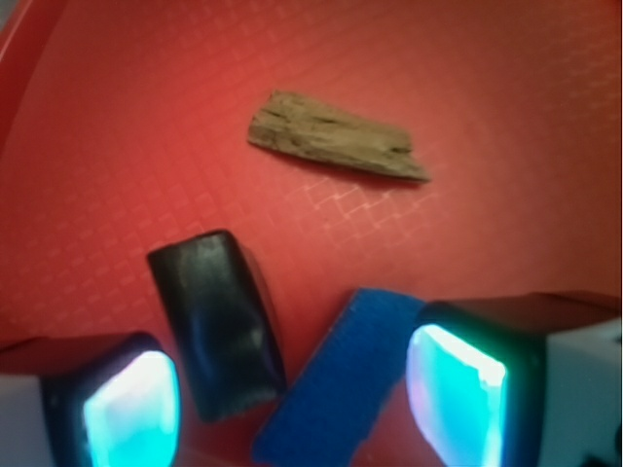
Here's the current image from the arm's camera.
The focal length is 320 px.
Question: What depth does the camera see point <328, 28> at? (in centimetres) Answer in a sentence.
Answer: Point <328, 28> appears at a camera distance of 12.4 cm.

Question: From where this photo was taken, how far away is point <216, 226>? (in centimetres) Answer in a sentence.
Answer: Relative to the camera, point <216, 226> sits at a depth of 11.9 cm.

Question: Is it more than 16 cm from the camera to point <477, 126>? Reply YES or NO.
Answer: NO

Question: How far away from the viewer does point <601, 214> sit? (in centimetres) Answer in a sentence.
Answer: The camera sees point <601, 214> at a depth of 11.8 cm.

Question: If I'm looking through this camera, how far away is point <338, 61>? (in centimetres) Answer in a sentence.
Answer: The photo places point <338, 61> at a depth of 12.3 cm.

